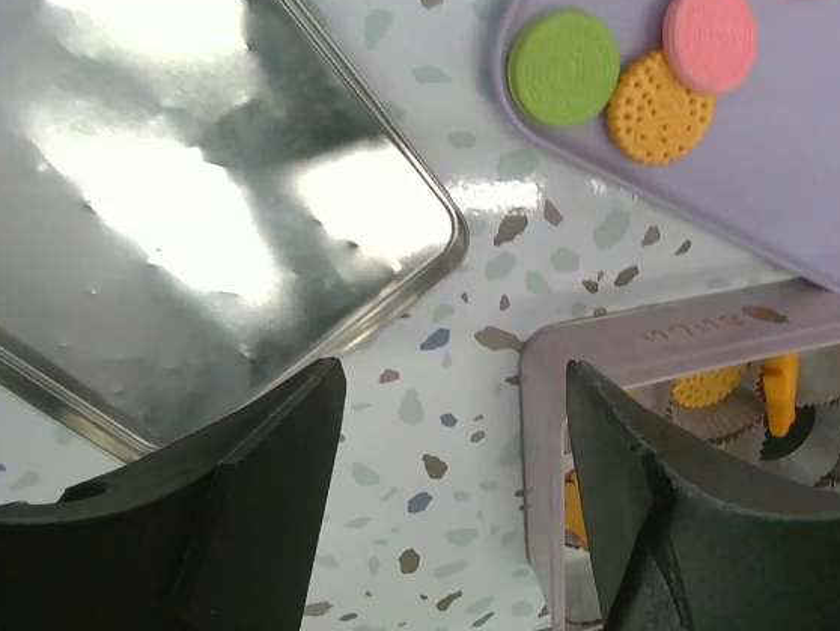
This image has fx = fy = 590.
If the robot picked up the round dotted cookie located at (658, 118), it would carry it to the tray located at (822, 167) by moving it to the right in the frame.
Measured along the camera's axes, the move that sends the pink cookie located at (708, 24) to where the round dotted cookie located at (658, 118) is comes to 0.016 m to the left, 0.034 m down and 0.013 m forward.
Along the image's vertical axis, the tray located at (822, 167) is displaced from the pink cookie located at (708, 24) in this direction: down.
